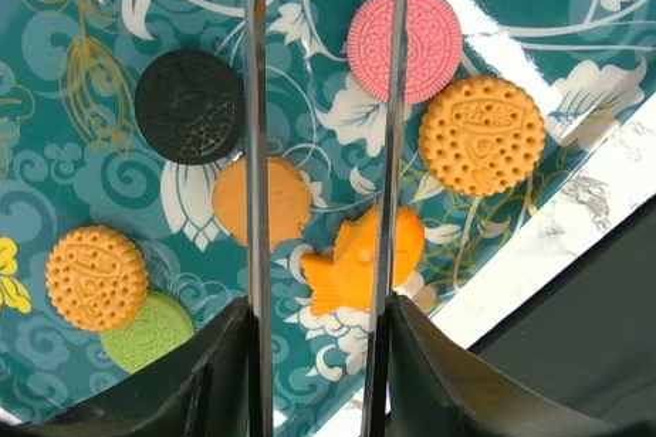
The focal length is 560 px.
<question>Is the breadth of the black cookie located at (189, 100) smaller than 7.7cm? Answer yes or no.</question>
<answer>yes</answer>
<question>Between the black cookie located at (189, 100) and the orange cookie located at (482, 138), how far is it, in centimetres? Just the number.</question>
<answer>11.7</answer>
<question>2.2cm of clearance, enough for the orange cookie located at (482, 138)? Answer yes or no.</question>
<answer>no</answer>
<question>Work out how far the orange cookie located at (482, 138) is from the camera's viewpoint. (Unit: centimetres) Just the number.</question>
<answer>21.9</answer>
